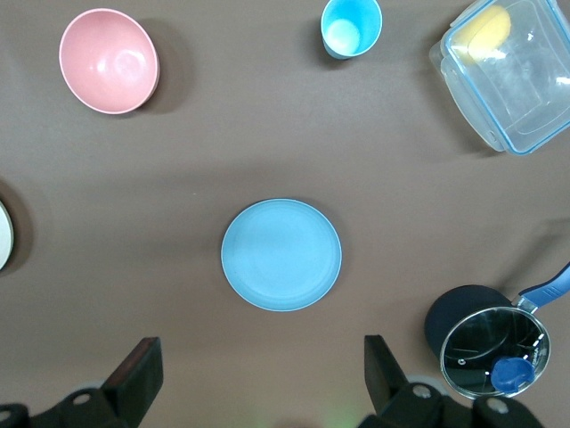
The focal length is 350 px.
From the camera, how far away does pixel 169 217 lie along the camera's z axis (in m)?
0.584

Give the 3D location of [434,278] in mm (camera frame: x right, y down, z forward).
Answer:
(258, 111, 602)

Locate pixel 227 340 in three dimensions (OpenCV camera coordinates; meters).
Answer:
(-0.111, 0.233, 0.642)

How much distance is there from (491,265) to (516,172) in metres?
0.162

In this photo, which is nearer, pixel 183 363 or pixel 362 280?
pixel 362 280

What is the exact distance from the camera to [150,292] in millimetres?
621

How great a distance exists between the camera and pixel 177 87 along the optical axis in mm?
532

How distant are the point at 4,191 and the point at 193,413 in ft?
1.762

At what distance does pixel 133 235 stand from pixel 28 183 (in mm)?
193

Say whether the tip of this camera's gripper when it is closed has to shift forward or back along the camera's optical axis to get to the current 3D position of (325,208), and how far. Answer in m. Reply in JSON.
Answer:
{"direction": "forward", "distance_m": 0.412}

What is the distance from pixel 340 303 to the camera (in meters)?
0.619

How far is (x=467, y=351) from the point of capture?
1.960 feet

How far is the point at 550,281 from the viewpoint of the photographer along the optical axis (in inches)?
19.98

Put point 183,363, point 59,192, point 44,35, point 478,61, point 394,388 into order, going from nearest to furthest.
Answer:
point 394,388 → point 478,61 → point 44,35 → point 59,192 → point 183,363

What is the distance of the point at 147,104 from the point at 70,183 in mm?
190

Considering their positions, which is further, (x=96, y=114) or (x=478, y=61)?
(x=96, y=114)

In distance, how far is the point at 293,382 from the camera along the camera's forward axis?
663 millimetres

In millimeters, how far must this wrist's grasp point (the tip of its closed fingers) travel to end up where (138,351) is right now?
57

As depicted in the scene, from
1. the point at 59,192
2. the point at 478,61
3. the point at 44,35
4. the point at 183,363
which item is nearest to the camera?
the point at 478,61

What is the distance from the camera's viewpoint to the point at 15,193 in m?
0.579

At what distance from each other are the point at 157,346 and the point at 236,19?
49.9 centimetres

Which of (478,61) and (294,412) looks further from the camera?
(294,412)

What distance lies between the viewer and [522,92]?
474 mm

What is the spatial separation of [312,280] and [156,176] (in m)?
0.315

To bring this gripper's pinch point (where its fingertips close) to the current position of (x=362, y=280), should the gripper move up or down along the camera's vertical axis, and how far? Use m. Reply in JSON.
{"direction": "down", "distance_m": 0.055}

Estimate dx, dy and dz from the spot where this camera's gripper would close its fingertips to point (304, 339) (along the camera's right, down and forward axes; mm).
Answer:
(42, 170, 474)

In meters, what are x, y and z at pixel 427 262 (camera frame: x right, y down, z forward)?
(0.243, 0.082, 0.595)
